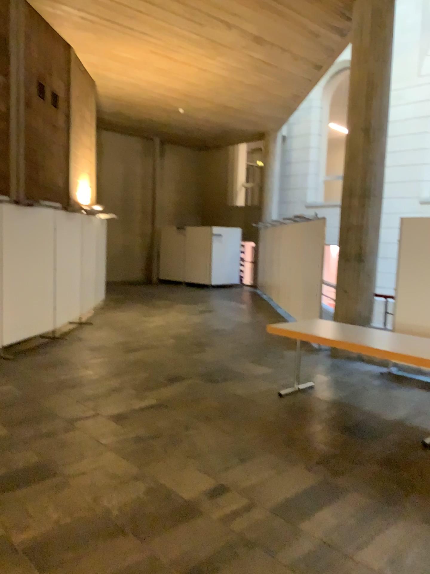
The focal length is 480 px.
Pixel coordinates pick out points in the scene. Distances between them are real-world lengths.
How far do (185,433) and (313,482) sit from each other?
1145 millimetres

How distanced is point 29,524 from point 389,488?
2241mm

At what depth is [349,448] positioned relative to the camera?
3.74 m

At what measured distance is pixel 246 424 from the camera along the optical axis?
13.6 feet

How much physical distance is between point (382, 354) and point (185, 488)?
6.64 feet

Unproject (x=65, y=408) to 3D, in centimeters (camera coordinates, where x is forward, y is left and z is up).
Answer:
(432, 135, -115)

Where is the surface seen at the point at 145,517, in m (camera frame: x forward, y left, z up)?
(2.71, 0.39, -1.35)

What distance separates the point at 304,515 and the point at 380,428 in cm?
168

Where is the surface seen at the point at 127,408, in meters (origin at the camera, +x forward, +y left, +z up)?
(4.38, 0.79, -1.17)

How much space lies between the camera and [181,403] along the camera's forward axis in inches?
179

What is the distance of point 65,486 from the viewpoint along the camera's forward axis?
3018 millimetres

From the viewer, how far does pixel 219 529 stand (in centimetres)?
264

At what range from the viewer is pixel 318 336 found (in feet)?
15.0

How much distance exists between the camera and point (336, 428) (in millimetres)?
4141

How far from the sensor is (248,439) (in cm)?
382

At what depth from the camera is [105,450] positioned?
354cm
